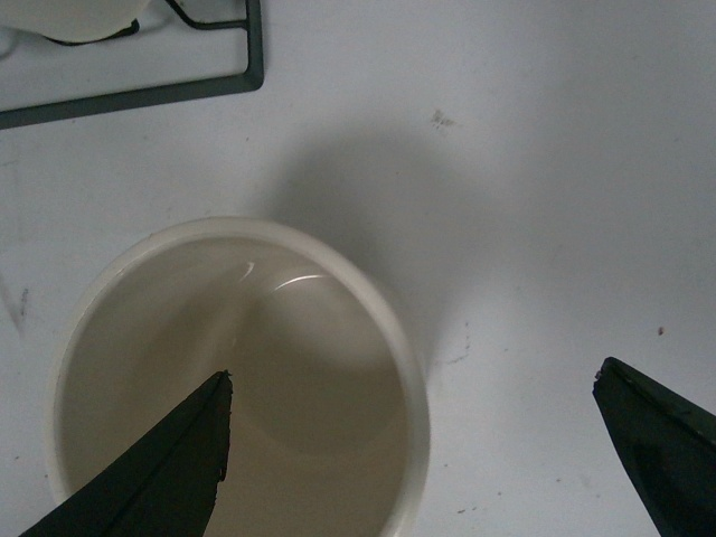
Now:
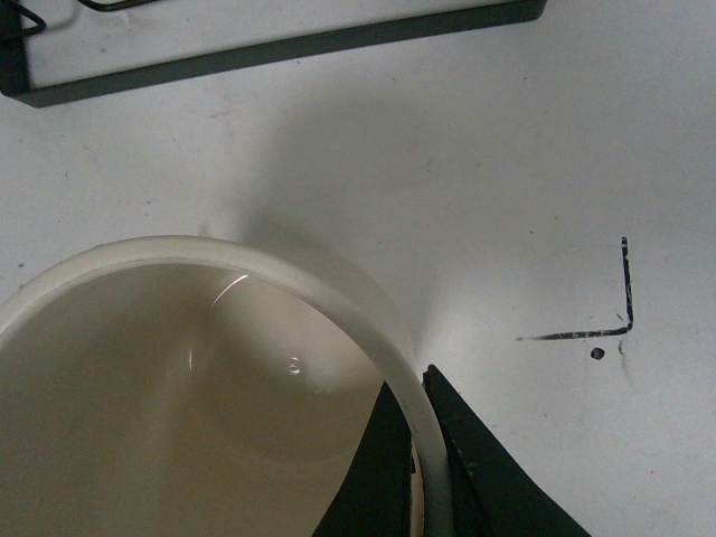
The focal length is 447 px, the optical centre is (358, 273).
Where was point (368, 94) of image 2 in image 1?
[125, 149]
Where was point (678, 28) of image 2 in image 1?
[367, 100]
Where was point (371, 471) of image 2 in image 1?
on the gripper
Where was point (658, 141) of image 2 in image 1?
[349, 194]
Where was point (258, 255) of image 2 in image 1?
moved
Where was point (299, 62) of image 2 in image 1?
[74, 121]
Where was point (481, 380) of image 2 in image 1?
hidden
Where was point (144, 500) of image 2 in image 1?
out of view
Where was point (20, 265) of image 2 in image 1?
out of view
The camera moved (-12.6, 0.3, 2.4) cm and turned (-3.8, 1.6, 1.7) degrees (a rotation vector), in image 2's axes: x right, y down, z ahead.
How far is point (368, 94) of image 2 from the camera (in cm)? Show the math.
In image 1: (125, 149)
Lens distortion: small
Without the rotation = (125, 149) rotated by (3.8, -1.6, -1.7) degrees = (100, 122)
Shift in x = 100 - 368 = -268 px
Pixels from centre = 100 - 358 = -258 px
Depth = (focal length * move right - pixels from centre * move ahead) / shift = (447 * (-12.6) - (-258) * 2.4) / (-268) = (-5632.2 - (-619.2)) / (-268) = -5013 / (-268) = 18.7 cm
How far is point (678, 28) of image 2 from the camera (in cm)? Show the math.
In image 1: (367, 100)
Lens distortion: small
Without the rotation = (367, 100) rotated by (3.8, -1.6, -1.7) degrees = (349, 65)
Shift in x = 349 - 678 = -329 px
Pixels from centre = 349 - 358 = -9 px
Depth = (focal length * move right - pixels from centre * move ahead) / shift = (447 * (-12.6) - (-9) * 2.4) / (-329) = (-5632.2 - (-21.6)) / (-329) = -5610.6 / (-329) = 17.1 cm
